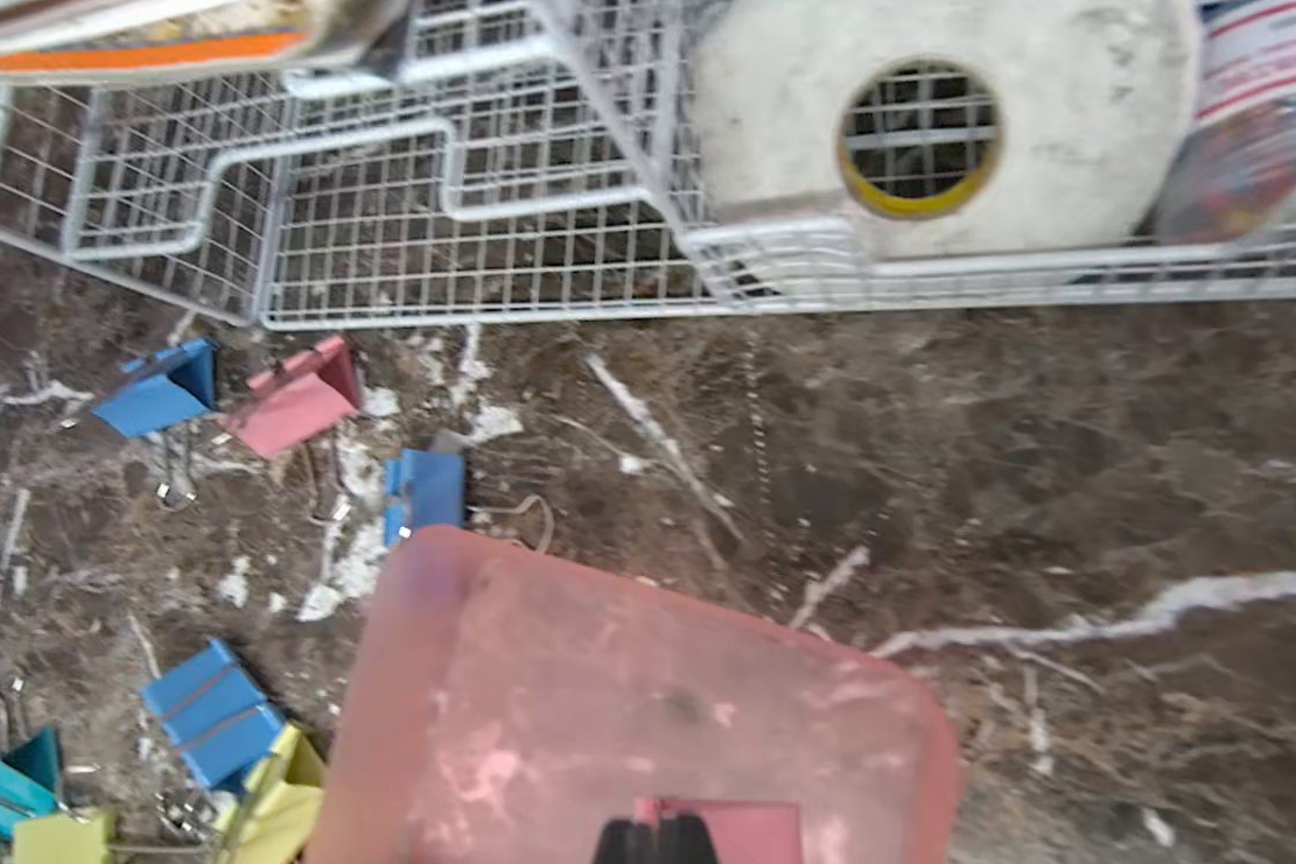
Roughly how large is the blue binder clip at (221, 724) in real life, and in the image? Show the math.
Actual size ≈ 5.1 cm
Endpoints: (180, 665), (252, 767)
Size in pixels = √((252 − 180)² + (767 − 665)²) = 125 px
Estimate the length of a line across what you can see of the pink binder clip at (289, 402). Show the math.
Actual size ≈ 5.5 cm
Endpoints: (231, 433), (354, 369)
Size in pixels = √((354 − 231)² + (433 − 369)²) = 139 px
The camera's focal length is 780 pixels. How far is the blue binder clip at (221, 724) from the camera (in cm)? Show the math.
Depth = focal length × actual size ÷ size in pixels = 780 × 5.1 ÷ 125 = 31.8 cm
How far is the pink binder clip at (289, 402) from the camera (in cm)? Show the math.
Depth = focal length × actual size ÷ size in pixels = 780 × 5.5 ÷ 139 = 30.9 cm
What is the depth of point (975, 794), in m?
0.226
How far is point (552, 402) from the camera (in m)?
0.297
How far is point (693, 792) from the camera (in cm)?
25.2
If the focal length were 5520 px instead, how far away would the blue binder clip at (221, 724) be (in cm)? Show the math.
Depth = focal length × actual size ÷ size in pixels = 5520 × 5.1 ÷ 125 = 225.2 cm
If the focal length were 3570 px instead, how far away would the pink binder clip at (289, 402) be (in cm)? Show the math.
Depth = focal length × actual size ÷ size in pixels = 3570 × 5.5 ÷ 139 = 141.3 cm
